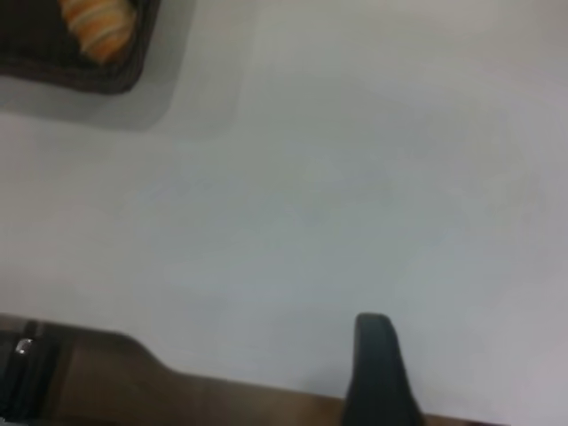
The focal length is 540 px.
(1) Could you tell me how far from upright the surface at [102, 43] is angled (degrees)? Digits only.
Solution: 56
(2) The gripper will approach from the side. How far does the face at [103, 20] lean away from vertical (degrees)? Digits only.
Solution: 76
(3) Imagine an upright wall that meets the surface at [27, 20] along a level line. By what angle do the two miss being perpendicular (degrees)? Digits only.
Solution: 0
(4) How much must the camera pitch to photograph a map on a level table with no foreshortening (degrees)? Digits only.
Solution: 15
